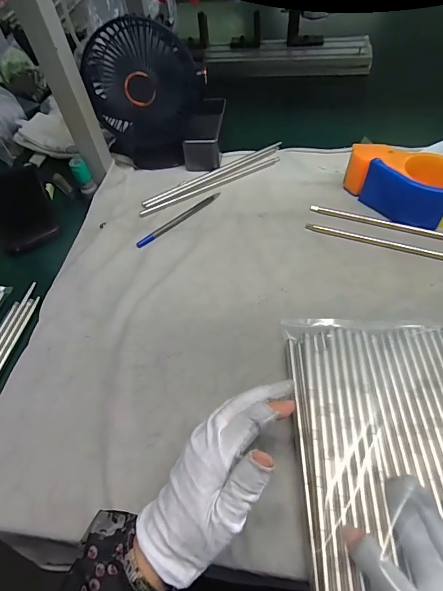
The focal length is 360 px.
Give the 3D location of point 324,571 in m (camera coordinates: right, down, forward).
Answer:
(0.070, 0.187, 0.246)

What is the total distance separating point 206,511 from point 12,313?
1.082 ft

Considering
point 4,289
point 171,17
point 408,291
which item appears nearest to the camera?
point 408,291

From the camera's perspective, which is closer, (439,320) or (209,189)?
(439,320)

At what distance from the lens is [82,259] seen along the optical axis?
1.542ft

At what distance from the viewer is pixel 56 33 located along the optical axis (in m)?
0.401

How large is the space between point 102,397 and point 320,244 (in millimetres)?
302

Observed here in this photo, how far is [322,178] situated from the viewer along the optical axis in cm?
52.2

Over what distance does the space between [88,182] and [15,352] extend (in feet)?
0.872

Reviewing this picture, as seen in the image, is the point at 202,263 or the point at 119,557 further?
the point at 202,263

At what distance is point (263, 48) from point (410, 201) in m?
0.525

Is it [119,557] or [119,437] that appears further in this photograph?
[119,437]

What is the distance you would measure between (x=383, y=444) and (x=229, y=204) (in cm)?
34.6

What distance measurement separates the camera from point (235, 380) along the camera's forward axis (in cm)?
35.3

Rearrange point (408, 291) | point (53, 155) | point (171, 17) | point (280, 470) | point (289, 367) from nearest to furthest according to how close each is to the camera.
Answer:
point (280, 470)
point (289, 367)
point (408, 291)
point (53, 155)
point (171, 17)

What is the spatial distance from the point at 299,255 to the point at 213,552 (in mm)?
317

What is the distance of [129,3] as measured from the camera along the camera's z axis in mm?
632

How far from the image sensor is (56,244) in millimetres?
485

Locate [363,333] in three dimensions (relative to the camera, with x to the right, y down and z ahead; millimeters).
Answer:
(140, 37, 359)

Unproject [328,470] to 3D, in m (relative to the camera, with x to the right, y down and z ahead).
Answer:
(0.082, 0.135, 0.281)

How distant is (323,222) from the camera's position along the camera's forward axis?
469 mm

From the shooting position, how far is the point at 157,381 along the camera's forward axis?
0.362 m

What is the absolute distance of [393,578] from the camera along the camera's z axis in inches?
8.72
